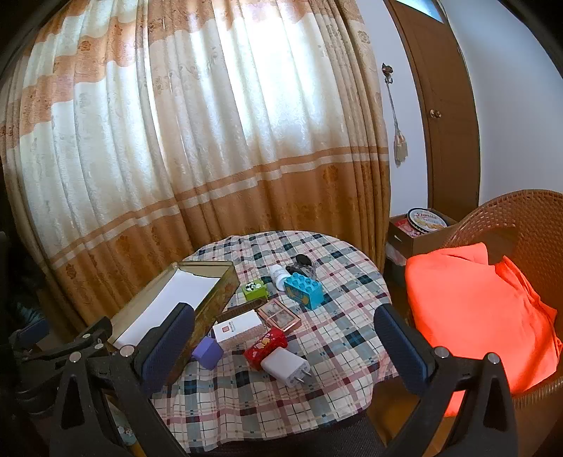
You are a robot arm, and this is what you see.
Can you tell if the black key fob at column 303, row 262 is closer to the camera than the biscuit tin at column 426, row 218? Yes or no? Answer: yes
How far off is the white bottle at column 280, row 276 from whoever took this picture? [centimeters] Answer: 39.9
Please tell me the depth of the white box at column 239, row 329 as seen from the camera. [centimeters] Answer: 30.8
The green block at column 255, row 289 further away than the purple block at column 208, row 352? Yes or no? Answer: yes
